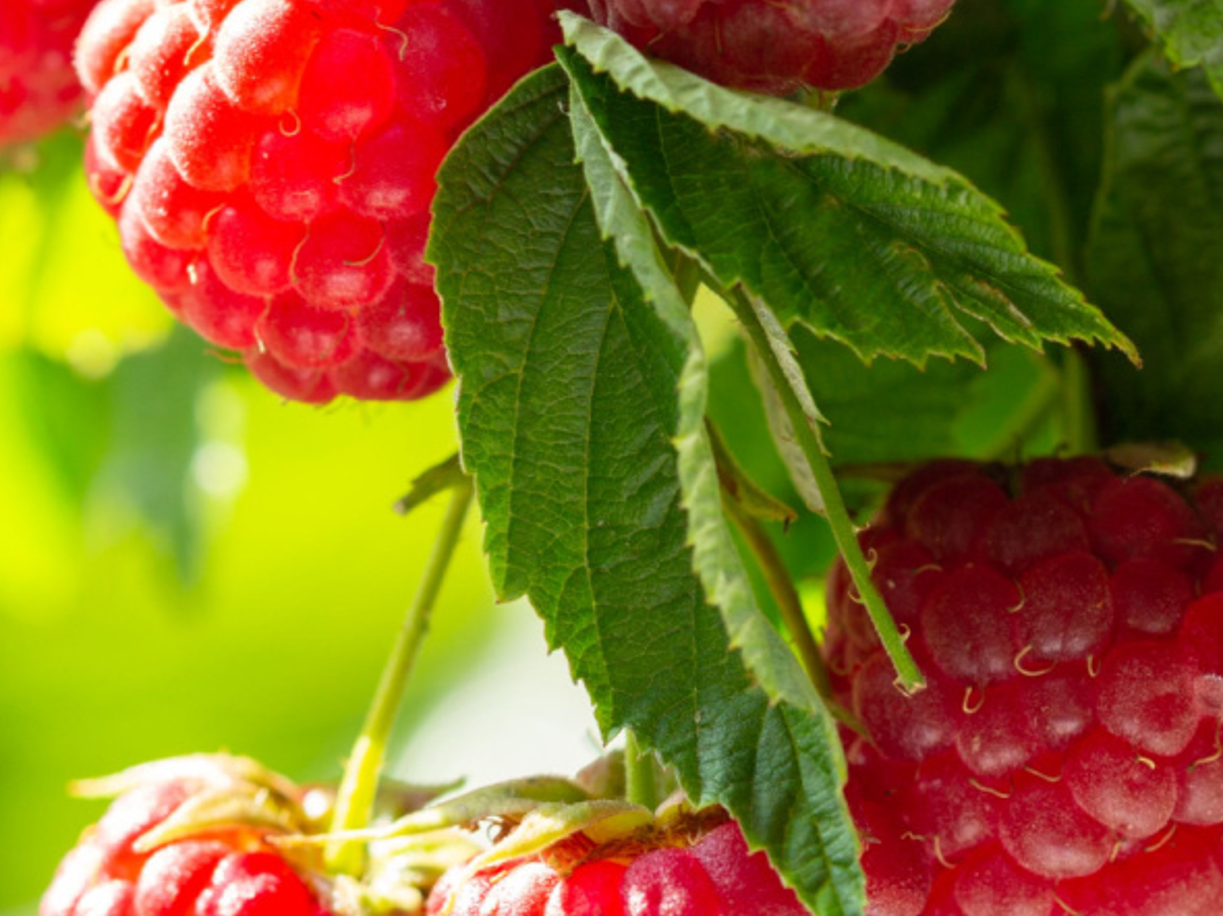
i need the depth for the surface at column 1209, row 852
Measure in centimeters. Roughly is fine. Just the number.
17
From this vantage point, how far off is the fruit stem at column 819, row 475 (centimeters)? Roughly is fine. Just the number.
16
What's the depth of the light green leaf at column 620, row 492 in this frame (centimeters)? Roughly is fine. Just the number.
16
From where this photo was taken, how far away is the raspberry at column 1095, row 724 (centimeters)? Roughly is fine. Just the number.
17
